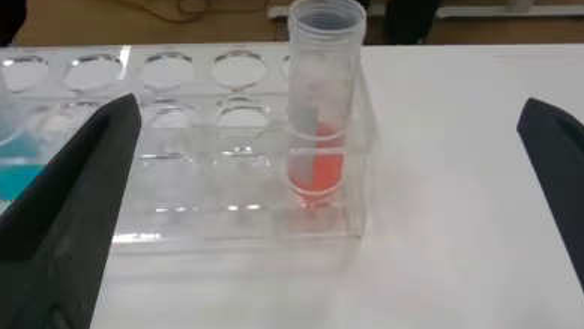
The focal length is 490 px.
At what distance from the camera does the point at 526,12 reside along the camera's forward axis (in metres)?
1.695

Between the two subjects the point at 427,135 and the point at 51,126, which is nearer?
the point at 51,126

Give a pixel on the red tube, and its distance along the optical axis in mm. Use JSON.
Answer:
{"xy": [320, 105], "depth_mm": 200}

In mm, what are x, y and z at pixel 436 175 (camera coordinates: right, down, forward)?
(84, 6, 285)

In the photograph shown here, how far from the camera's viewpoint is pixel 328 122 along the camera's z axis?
0.207 metres

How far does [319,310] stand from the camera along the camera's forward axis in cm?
23.0

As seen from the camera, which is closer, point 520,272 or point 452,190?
point 520,272

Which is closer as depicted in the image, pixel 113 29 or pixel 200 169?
pixel 200 169

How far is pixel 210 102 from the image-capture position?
25.5 cm

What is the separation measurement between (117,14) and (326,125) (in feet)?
5.583

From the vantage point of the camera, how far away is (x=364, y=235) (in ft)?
0.844

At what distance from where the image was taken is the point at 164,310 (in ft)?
0.749

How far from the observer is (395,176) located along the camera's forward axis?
284 mm

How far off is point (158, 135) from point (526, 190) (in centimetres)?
21.6

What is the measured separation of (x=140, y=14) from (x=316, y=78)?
167.6 cm

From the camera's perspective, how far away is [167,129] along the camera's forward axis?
11.19 inches

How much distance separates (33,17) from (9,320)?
190.1cm

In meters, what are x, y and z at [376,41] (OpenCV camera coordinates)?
(0.282, -0.414, 1.606)
